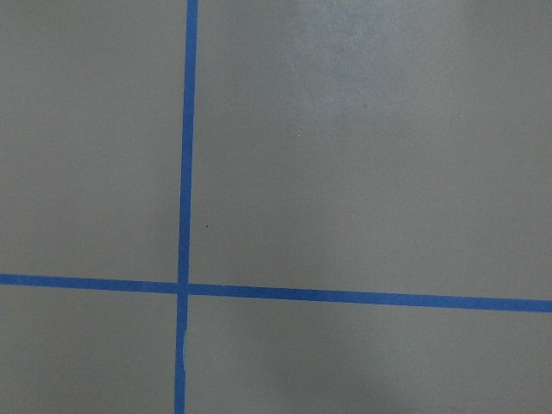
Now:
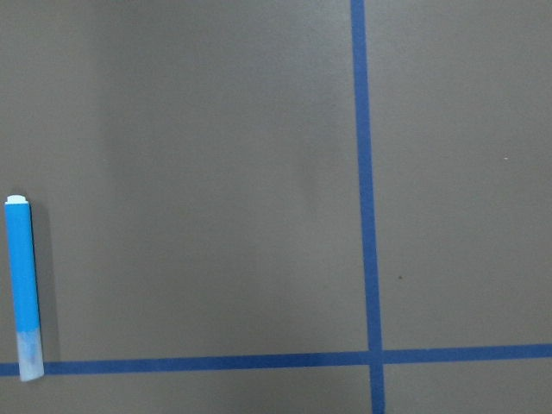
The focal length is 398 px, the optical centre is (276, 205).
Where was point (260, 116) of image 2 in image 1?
[109, 86]
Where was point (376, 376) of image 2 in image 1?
[181, 304]
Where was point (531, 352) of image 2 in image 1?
[308, 297]
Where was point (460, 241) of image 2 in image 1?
[257, 200]
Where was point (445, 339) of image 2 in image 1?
[239, 279]
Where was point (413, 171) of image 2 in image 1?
[225, 139]
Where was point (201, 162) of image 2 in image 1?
[61, 119]
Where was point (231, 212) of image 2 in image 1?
[81, 161]
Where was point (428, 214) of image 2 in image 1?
[234, 175]
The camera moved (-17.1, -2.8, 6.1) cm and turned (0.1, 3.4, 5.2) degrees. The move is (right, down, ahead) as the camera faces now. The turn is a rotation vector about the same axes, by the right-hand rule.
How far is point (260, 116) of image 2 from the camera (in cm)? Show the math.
Match in image 1: (109, 86)
Lens distortion: small
Corrected for the turn = (109, 86) rotated by (-0.1, -3.4, -5.2) degrees = (70, 101)
Shift in x = 70 − 260 = -190 px
Pixels from centre = 70 − 276 = -206 px
Depth = (focal length × move right − pixels from centre × move ahead) / shift = (398 × (-17.1) − (-206) × 6.1) / (-190) = (-6805.8 − (-1256.6)) / (-190) = -5549.2 / (-190) = 29.2 cm
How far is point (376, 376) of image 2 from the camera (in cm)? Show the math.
Match in image 1: (181, 304)
Lens distortion: small
Corrected for the turn = (181, 304) rotated by (-0.1, -3.4, -5.2) degrees = (165, 316)
Shift in x = 165 − 376 = -211 px
Pixels from centre = 165 − 276 = -111 px
Depth = (focal length × move right − pixels from centre × move ahead) / shift = (398 × (-17.1) − (-111) × 6.1) / (-211) = (-6805.8 − (-677.1)) / (-211) = -6128.7 / (-211) = 29.0 cm
